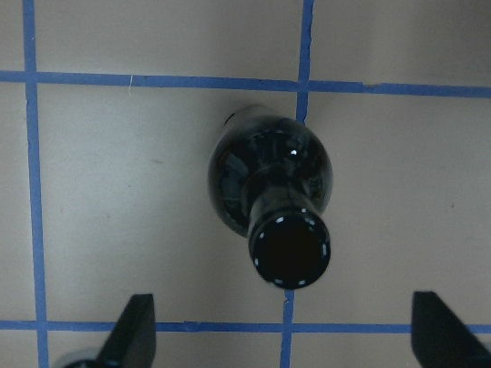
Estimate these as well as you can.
- Alignment to the bottle, two components please: lateral and vertical. I need it in centimeters. Roughly is fine.
= 0 to the left, 4 up
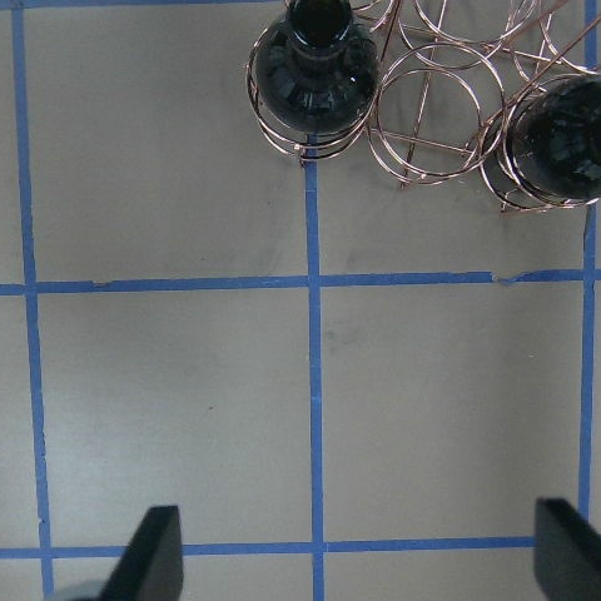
- Alignment to the bottle seen at column 317, row 56, two components please: lateral and vertical. I need it in centimeters. Roughly is fine.
= 1 to the left, 15 up
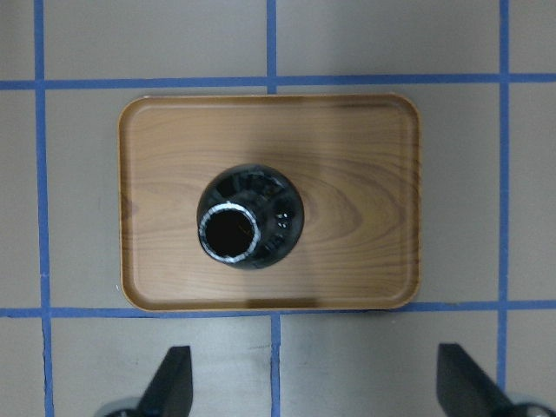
- Alignment to the tray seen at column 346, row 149, two components please: lateral and vertical. I need it in centimeters. Roughly is fine.
= 6 to the right, 9 up
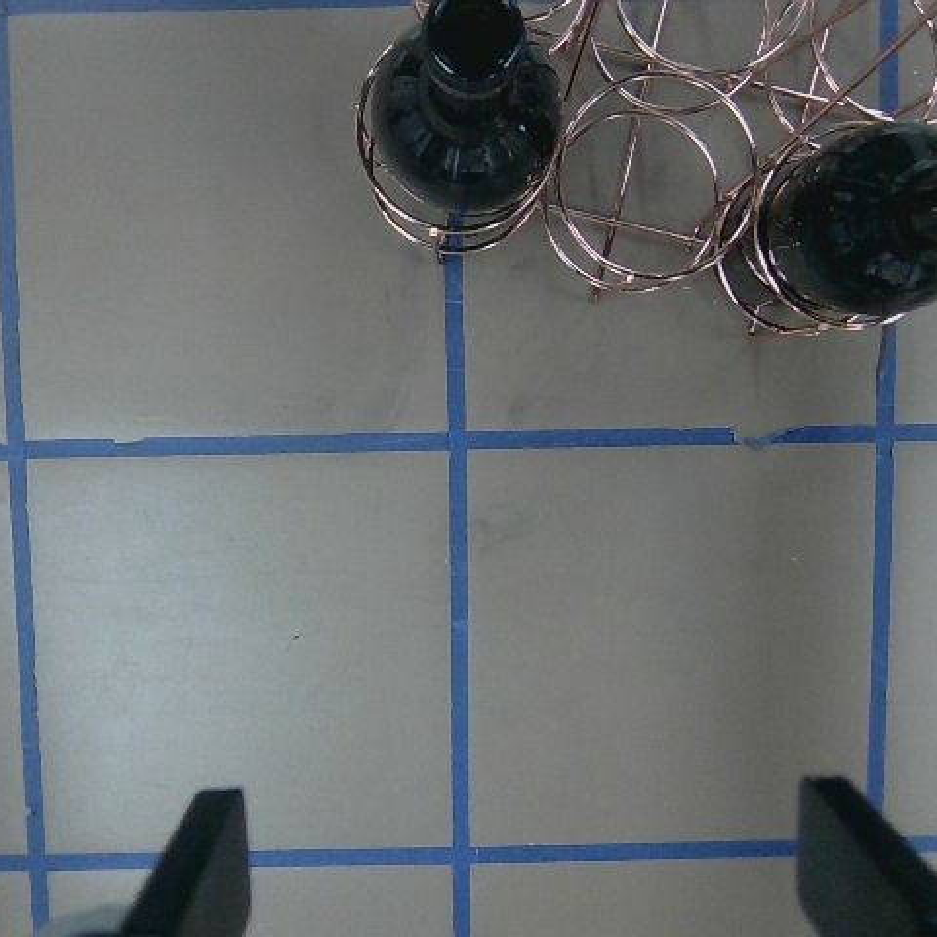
- Alignment to the bottle seen at column 465, row 92, two components please: lateral and vertical. I need it in centimeters. Roughly is fine.
= 1 to the left, 15 up
